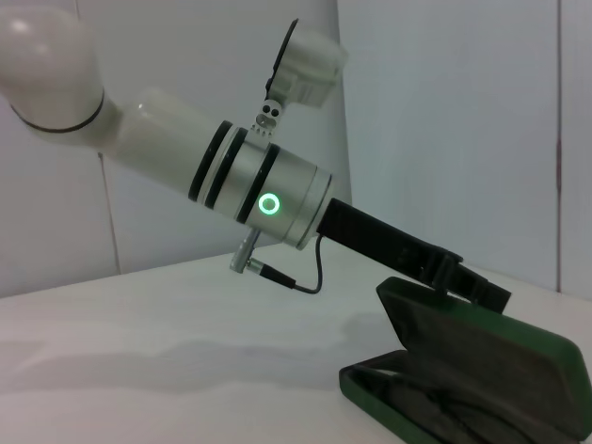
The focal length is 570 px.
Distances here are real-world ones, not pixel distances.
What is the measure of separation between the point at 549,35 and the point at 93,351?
1.688 feet

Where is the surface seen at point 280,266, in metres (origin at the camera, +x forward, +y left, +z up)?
(0.748, 0.021, -0.059)

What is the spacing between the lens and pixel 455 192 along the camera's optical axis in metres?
0.691

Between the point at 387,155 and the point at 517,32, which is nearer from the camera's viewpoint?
the point at 517,32

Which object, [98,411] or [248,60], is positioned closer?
[98,411]

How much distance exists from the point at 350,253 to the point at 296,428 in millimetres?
424

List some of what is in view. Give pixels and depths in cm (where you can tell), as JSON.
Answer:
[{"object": "glasses", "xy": [441, 407]}, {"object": "case", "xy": [486, 372], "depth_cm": 34.8}]

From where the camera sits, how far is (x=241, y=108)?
80.7 centimetres

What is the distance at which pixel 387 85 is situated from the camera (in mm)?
767

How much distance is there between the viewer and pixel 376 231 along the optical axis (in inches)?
13.95

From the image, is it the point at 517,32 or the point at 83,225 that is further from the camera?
the point at 83,225

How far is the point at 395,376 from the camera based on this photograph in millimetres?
406

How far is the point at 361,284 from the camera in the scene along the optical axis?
658 mm

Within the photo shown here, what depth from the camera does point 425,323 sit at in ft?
1.236

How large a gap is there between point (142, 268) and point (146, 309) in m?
0.168

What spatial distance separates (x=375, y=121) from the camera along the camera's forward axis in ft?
2.651

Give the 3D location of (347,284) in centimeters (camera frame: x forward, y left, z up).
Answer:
(66.1, -6.0, -7.3)

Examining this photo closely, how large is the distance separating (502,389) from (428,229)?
0.422 m
